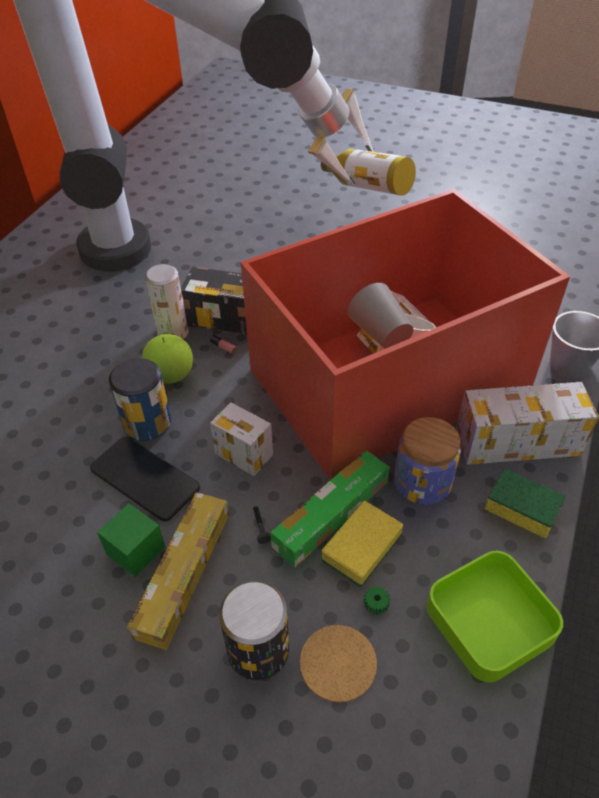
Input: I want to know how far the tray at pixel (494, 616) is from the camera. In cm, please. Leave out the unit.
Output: 86.9
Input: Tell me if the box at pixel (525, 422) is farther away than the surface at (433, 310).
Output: nope
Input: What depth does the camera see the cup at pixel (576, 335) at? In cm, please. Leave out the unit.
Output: 115.9
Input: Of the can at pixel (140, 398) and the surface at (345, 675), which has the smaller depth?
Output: surface at (345, 675)
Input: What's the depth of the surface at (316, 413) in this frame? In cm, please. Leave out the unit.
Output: 95.9
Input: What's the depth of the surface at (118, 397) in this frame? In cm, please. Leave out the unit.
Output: 99.9
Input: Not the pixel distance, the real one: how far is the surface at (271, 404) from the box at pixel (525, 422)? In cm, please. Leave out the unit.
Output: 38.5
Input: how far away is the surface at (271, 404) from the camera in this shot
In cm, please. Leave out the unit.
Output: 111.3
